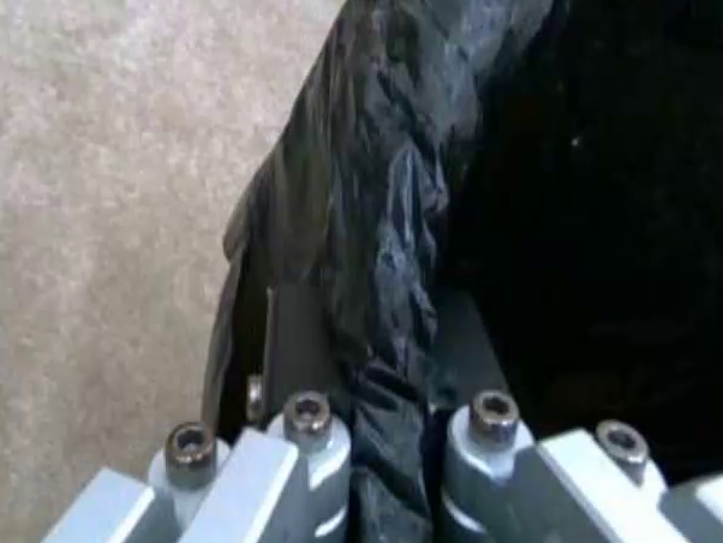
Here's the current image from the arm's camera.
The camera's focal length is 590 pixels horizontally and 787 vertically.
What's the distance to the surface at (x=155, y=52) from the camera position? Report lengths in mm.
From where the picture was taken, the surface at (x=155, y=52) is about 538 millimetres away.
Along the viewing direction, how far away is the surface at (x=181, y=215)? Report lengths in mm.
The surface at (x=181, y=215) has a depth from the camera of 479 millimetres.
The surface at (x=400, y=95) or the surface at (x=281, y=97), farther from camera?
Between the surface at (x=400, y=95) and the surface at (x=281, y=97), the one lying at greater depth is the surface at (x=281, y=97).
What's the distance to the surface at (x=35, y=207) from the camera position? Report lengths in mm.
The range from the camera to the surface at (x=35, y=207) is 397 millimetres.
